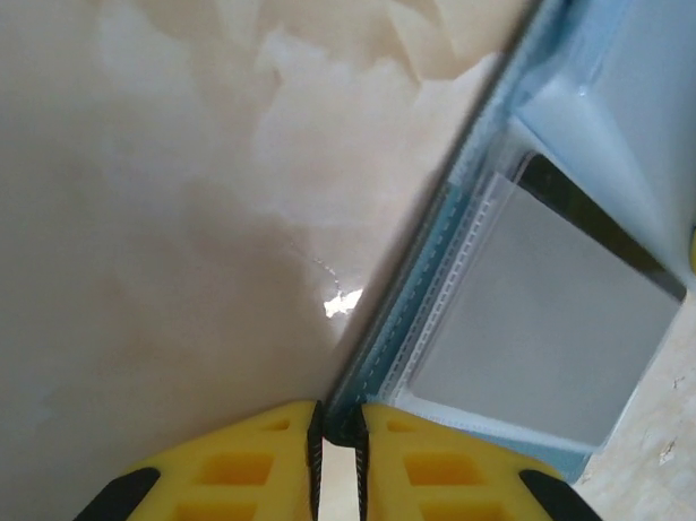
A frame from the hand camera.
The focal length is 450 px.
Prompt: How far does the camera sit from pixel (151, 384) in cm?
Response: 7.3 centimeters

Prompt: How far does the camera sit from pixel (624, 311) in cm?
Response: 12.2 centimeters

Prompt: How far does the camera sit from pixel (446, 12) in cm?
Response: 7.9 centimeters

Prompt: How far does the camera sit from pixel (679, 113) in cm?
Response: 11.0 centimeters

Prompt: How far does the camera sit from pixel (582, 175) in cm?
Response: 9.9 centimeters

Prompt: How far does the camera sit from pixel (237, 398) in cm?
Response: 8.2 centimeters

Prompt: Can you measure pixel (446, 12) to pixel (469, 113) in cm?
Response: 1.9 centimeters

